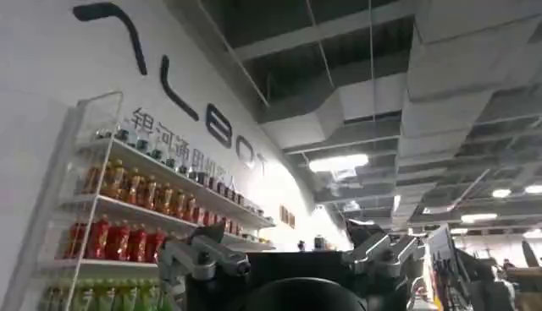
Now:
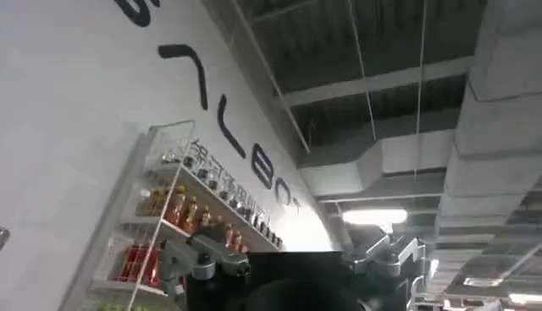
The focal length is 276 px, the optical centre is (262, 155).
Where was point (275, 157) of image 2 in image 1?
[233, 115]
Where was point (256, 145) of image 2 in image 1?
[209, 105]
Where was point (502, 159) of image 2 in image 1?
[449, 97]
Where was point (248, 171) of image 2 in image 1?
[203, 132]
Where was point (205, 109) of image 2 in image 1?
[144, 74]
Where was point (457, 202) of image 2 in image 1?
[412, 142]
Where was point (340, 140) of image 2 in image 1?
[299, 92]
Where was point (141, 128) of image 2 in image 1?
[68, 102]
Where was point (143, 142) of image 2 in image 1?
[73, 118]
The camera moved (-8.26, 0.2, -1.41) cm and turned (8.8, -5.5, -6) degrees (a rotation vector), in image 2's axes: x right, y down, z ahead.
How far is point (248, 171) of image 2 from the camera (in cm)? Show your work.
Match in image 1: (203, 132)
Lens distortion: small
Corrected for the turn = (203, 132) rotated by (-8.8, 5.5, 6) degrees = (231, 170)
Shift in x = 231 - 248 = -17 px
Pixels from centre = 231 - 262 = -31 px
Depth = (focal length * move right - pixels from centre * move ahead) / shift = (276 * (-8.26) - (-31) * (-1.41)) / (-17) = (-2279.76 - 43.71) / (-17) = -2323.47 / (-17) = 136.7 cm
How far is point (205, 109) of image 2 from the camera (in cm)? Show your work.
Match in image 1: (144, 74)
Lens distortion: small
Corrected for the turn = (144, 74) rotated by (-8.8, 5.5, 6) degrees = (184, 111)
Shift in x = 184 - 205 = -21 px
Pixels from centre = 184 - 262 = -78 px
Depth = (focal length * move right - pixels from centre * move ahead) / shift = (276 * (-8.26) - (-78) * (-1.41)) / (-21) = (-2279.76 - 109.98) / (-21) = -2389.74 / (-21) = 113.8 cm
